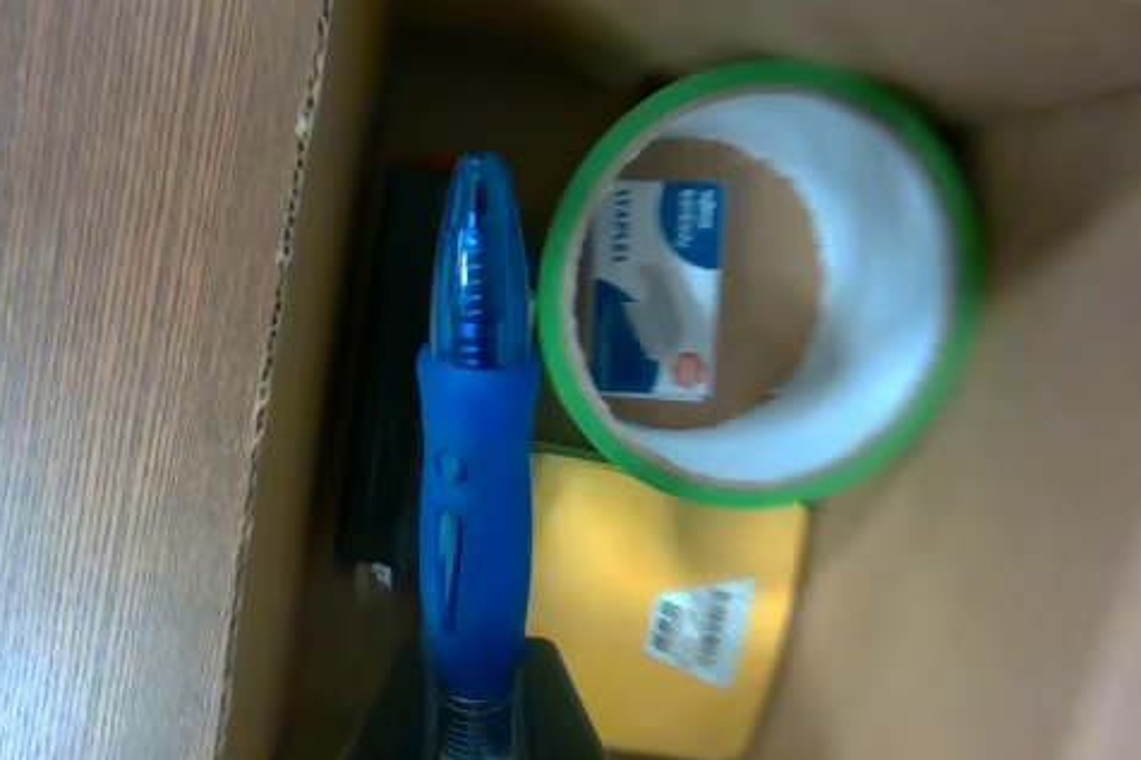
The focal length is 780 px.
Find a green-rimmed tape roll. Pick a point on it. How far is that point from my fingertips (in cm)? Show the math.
Where the fingertips would meet: pixel (478, 674), depth ≈ 9.5 cm
Green-rimmed tape roll: pixel (861, 159), depth ≈ 16.4 cm
Forward = object depth - fingertip depth = 16.4 - 9.5 = 6.9 cm
Right of the fingertips ≈ 8.1 cm
Down from the fingertips ≈ -8.3 cm
Straight-line distance = √(forward² + right² + down²) = √(6.9² + 8.1² + (-8.3)²) = 13.5 cm
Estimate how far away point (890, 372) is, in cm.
16.6
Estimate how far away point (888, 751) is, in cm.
16.3
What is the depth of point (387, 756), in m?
0.065
